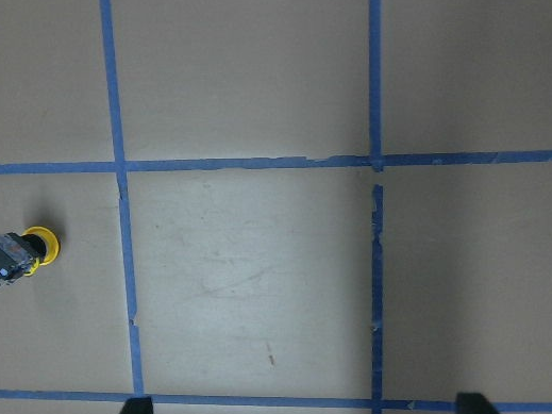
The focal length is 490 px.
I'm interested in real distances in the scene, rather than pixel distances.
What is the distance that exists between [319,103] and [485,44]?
0.149 m

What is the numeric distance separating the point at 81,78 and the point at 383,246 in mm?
322

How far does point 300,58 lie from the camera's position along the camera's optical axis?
44.5 cm

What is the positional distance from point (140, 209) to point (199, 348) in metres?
0.151

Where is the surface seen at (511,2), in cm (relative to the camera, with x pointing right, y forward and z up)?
(19.8, 42.8, 17.2)

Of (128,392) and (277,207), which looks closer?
(277,207)

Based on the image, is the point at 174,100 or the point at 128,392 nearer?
the point at 174,100

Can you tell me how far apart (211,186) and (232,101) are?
81 mm

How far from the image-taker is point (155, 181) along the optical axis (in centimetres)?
46.8

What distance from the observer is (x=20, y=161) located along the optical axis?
0.474 meters

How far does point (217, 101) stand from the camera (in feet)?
1.492

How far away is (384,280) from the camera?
1.530 feet

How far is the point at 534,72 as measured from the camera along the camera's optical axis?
0.434 m

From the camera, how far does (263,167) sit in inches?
18.12

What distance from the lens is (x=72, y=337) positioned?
49.6cm

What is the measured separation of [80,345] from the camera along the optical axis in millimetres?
496

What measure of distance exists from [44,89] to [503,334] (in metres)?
0.490

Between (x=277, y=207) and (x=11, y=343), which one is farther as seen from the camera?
(x=11, y=343)

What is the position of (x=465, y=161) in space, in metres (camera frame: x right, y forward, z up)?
(0.169, 0.447, 0.041)

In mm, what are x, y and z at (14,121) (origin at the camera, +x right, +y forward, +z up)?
(-251, 470, 82)

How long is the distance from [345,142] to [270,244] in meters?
0.117
